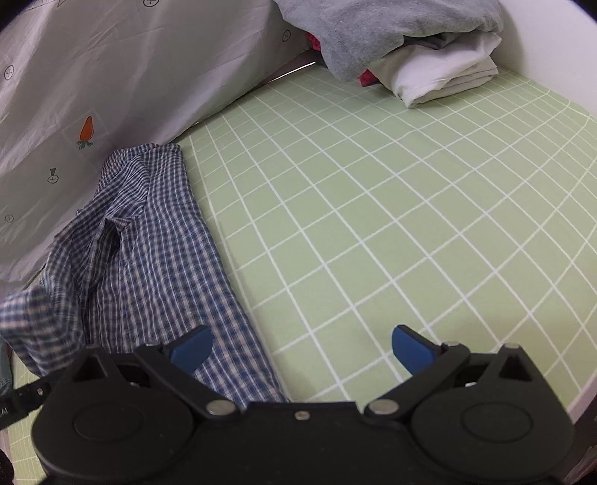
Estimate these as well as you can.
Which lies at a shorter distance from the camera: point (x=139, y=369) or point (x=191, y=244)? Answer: The closer one is point (x=139, y=369).
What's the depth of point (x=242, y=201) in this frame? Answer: It's about 0.316 m away.
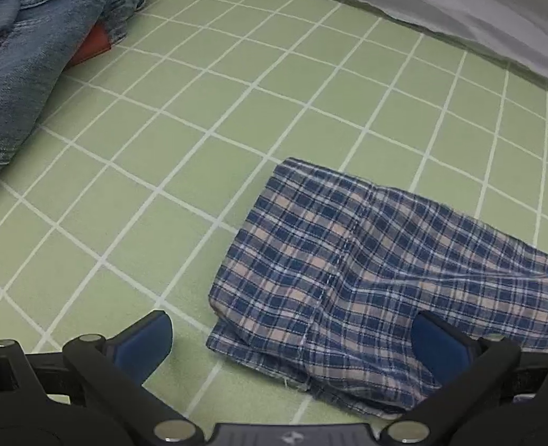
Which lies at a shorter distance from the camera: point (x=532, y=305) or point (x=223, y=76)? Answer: The closer one is point (x=532, y=305).
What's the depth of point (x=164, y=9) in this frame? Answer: It's about 0.303 m away.
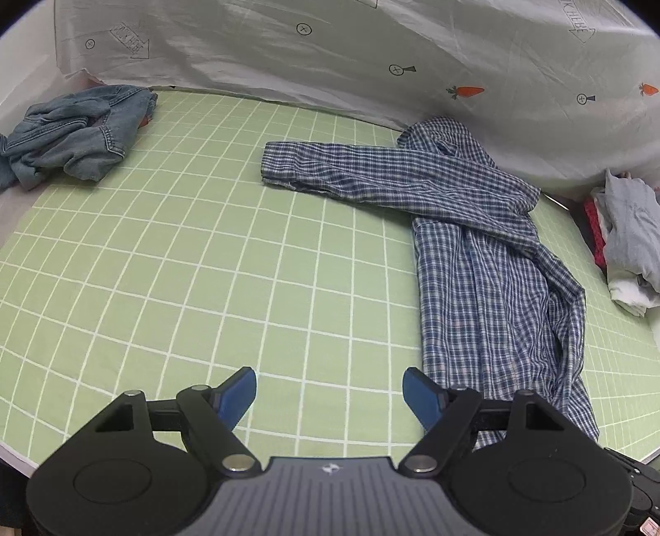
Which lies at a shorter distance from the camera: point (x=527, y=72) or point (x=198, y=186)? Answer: The closer one is point (x=198, y=186).
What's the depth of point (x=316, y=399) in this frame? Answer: It's about 0.232 m away.
